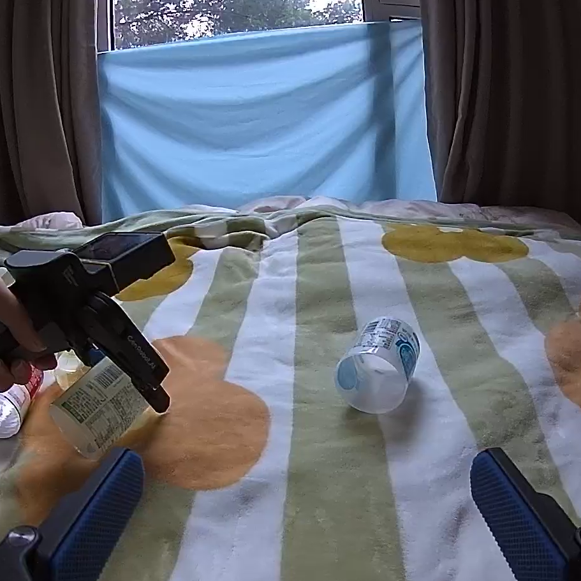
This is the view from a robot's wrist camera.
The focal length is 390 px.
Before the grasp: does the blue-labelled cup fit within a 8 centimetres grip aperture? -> Yes.
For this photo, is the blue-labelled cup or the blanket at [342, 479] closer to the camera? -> blanket
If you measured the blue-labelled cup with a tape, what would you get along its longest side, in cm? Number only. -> 8.6
